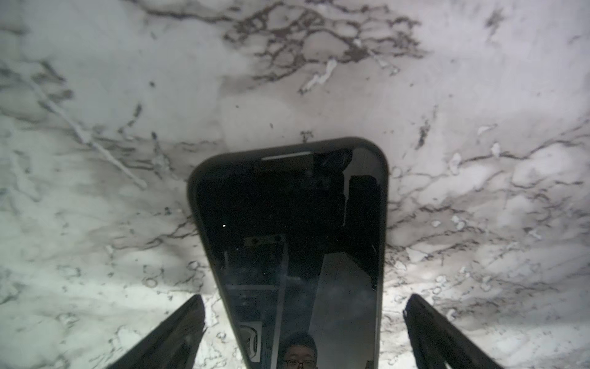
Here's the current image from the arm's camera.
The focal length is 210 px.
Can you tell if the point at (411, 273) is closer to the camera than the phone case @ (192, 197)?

No.

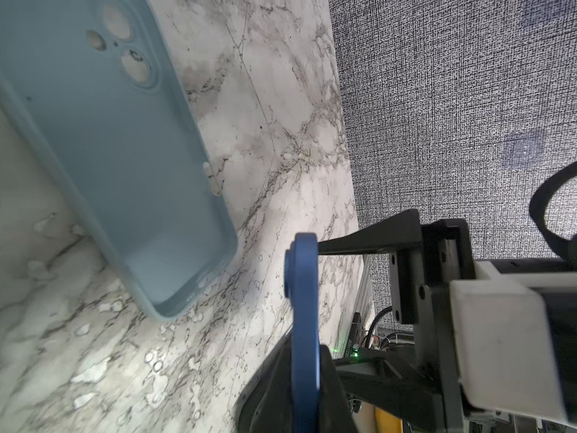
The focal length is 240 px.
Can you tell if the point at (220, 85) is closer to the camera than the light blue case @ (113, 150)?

No.

